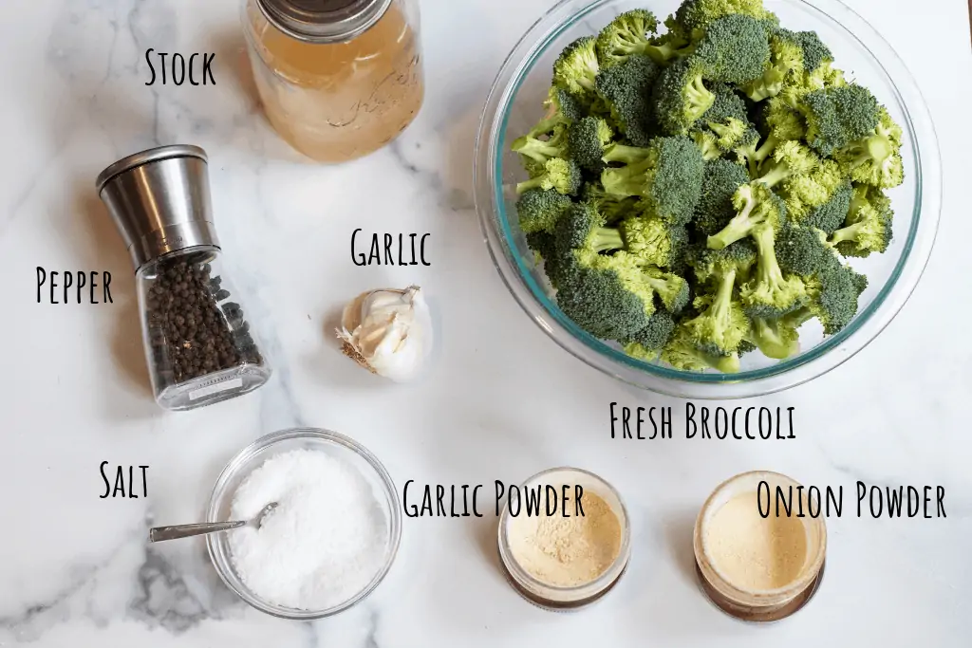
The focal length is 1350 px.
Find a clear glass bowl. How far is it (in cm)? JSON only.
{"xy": [286, 445], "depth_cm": 70.7}
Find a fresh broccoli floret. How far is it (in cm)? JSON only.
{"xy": [599, 278], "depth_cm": 62.0}
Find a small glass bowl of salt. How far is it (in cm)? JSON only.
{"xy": [306, 524], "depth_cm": 68.8}
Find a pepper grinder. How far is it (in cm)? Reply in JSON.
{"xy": [182, 280], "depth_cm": 67.7}
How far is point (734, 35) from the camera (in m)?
0.612
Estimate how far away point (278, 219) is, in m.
0.712
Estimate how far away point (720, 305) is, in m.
0.619
